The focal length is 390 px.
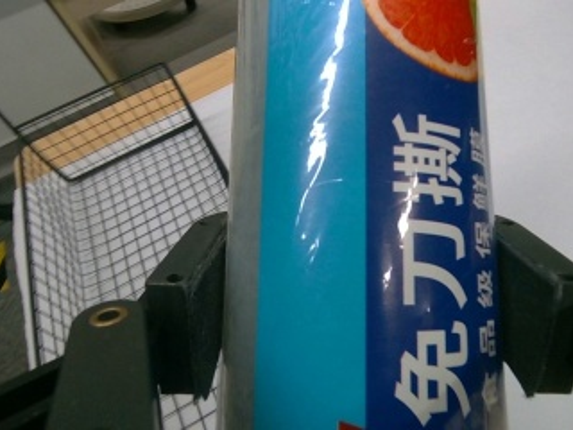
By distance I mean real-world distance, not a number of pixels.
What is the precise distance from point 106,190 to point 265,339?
0.38 metres

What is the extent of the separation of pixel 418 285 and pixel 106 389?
4.7 centimetres

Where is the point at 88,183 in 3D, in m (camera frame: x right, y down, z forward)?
(-0.202, -0.032, 0.411)

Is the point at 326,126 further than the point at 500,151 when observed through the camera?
No

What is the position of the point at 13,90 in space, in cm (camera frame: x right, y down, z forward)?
(-84.9, -38.9, 126.4)

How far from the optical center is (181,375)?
0.07 m

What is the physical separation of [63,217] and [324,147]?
1.261ft

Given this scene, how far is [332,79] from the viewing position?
0.216 feet

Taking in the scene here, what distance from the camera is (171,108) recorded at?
46.8 centimetres

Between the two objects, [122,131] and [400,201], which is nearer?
[400,201]

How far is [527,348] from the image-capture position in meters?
0.07

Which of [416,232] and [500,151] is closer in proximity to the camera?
[416,232]

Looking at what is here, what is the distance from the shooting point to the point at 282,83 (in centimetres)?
6.9

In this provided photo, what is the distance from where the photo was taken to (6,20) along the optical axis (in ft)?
3.73

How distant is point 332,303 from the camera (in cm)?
6.0

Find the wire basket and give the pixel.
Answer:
[101, 205]

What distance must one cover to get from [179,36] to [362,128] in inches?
68.58

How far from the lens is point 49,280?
31.4 centimetres
